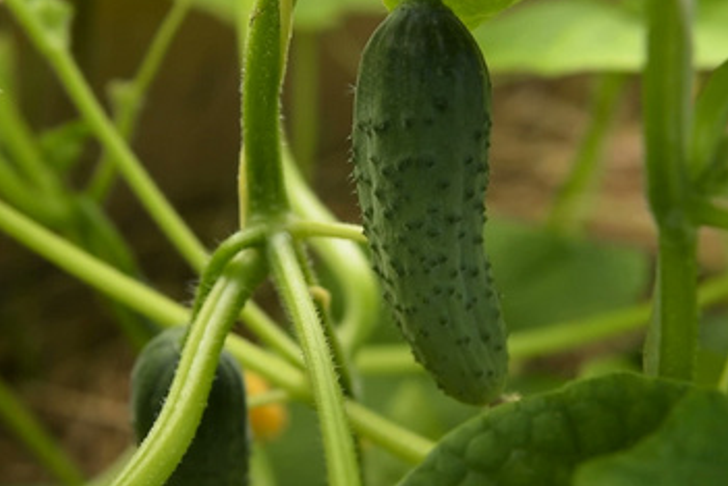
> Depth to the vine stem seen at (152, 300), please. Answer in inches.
around 21.9 in
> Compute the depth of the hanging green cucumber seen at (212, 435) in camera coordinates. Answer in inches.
around 18.9 in
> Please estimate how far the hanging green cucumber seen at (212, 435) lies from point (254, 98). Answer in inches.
around 3.5 in
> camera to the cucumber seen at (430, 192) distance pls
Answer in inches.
around 16.8 in
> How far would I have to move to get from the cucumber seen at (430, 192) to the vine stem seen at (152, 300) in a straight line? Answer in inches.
around 6.0 in
